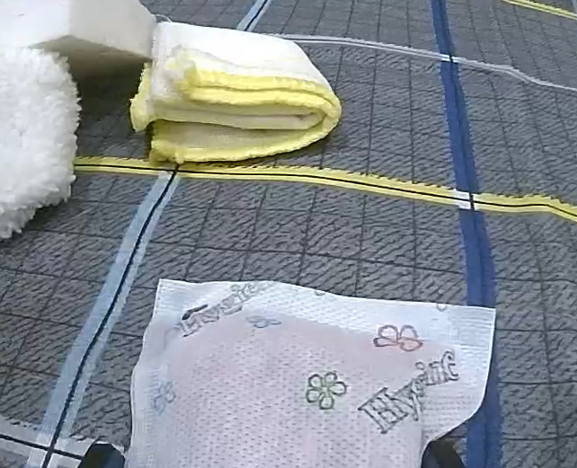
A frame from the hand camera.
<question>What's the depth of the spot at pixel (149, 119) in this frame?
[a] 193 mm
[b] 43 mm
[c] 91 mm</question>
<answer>a</answer>
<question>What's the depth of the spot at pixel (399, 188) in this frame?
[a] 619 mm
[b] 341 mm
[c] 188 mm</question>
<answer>c</answer>
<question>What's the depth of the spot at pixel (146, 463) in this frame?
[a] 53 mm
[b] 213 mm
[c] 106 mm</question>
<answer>c</answer>
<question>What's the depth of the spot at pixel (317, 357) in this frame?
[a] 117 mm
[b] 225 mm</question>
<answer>a</answer>
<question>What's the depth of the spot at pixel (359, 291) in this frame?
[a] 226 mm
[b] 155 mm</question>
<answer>b</answer>
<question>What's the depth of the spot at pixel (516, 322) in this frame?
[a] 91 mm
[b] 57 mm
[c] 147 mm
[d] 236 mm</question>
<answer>c</answer>
